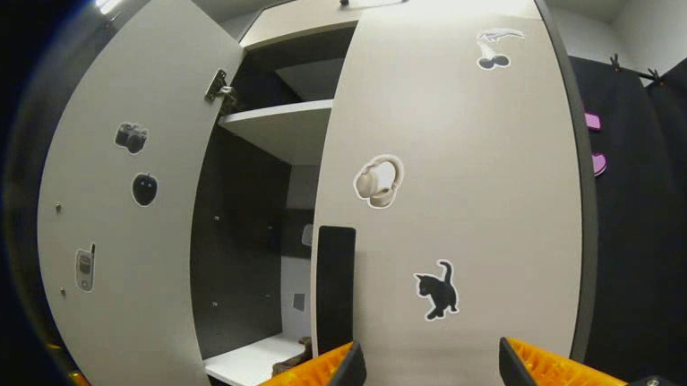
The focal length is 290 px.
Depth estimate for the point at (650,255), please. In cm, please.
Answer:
39.7
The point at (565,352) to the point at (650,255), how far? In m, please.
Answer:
0.642
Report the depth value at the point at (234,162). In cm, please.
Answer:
49.4
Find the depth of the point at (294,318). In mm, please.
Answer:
614
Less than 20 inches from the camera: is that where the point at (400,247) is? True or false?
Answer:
true
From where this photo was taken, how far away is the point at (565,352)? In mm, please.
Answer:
159
